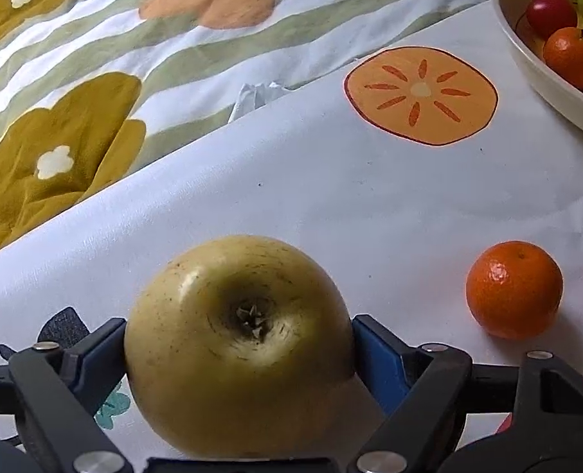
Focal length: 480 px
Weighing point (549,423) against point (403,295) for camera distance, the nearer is point (549,423).
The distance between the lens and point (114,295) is 19.7 centimeters.
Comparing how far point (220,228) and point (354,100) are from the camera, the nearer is point (220,228).
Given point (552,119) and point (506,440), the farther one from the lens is point (552,119).
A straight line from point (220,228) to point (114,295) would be 5.5 centimeters long.
